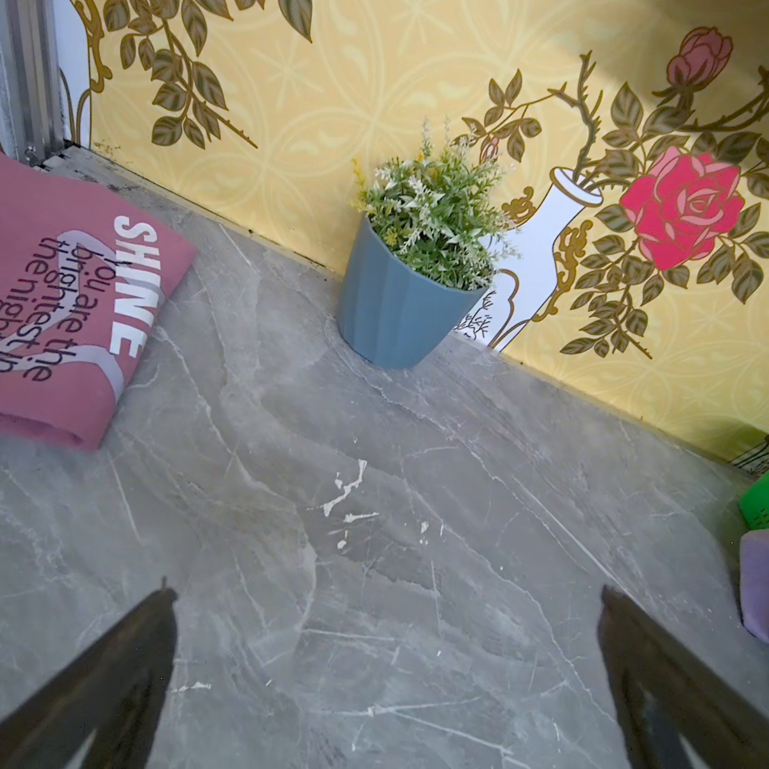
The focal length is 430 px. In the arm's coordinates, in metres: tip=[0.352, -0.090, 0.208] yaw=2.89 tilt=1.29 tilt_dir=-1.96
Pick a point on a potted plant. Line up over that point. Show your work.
Potted plant: pixel (430, 241)
Where the gripper would land: (222, 741)
Offset right in the picture ≈ 0.074 m
Offset up in the picture ≈ 0.309 m
Picture right, in the arm's axes = (cos(yaw), sin(yaw)) = (cos(2.89), sin(2.89)) = (-0.969, 0.249)
Picture up, in the arm's axes = (-sin(yaw), cos(yaw)) = (-0.249, -0.969)
Move = offset right · picture right + offset up · picture up = 0.074 · (-0.969, 0.249) + 0.309 · (-0.249, -0.969) = (-0.149, -0.281) m
New position = tip + move = (0.352, -0.090) + (-0.149, -0.281) = (0.203, -0.371) m
Distance to move = √((-0.149)² + (-0.281)²) = 0.318 m
Lined up before the move (within 0.02 m)? 0.318 ≥ 0.02, so no
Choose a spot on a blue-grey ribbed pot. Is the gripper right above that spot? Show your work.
Blue-grey ribbed pot: pixel (400, 311)
Where the gripper would land: (222, 741)
Offset right in the picture ≈ 0.069 m
Offset up in the picture ≈ 0.276 m
Picture right, in the arm's axes = (cos(yaw), sin(yaw)) = (cos(2.89), sin(2.89)) = (-0.969, 0.249)
Picture up, in the arm's axes = (-sin(yaw), cos(yaw)) = (-0.249, -0.969)
Move = offset right · picture right + offset up · picture up = 0.069 · (-0.969, 0.249) + 0.276 · (-0.249, -0.969) = (-0.136, -0.250) m
New position = tip + move = (0.352, -0.090) + (-0.136, -0.250) = (0.216, -0.340) m
Distance to move = √((-0.136)² + (-0.250)²) = 0.285 m
Lined up (within 0.02 m)? 0.285 ≥ 0.02, so no
